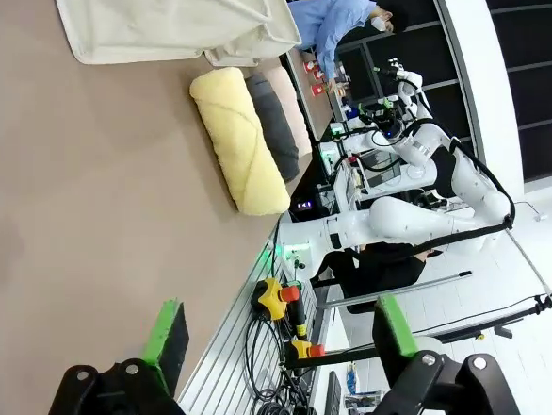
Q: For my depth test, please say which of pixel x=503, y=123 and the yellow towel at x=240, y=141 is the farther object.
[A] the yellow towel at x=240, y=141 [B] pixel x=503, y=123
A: B
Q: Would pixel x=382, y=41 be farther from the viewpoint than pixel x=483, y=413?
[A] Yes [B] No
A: A
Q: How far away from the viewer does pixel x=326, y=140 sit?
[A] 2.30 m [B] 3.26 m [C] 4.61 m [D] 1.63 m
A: A
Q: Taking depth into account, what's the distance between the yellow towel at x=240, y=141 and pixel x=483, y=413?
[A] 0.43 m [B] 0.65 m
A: A
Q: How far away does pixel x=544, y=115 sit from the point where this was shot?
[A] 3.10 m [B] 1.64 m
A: A
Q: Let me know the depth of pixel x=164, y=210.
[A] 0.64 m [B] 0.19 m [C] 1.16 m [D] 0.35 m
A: D
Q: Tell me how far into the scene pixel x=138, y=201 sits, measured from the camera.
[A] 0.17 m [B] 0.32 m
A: B
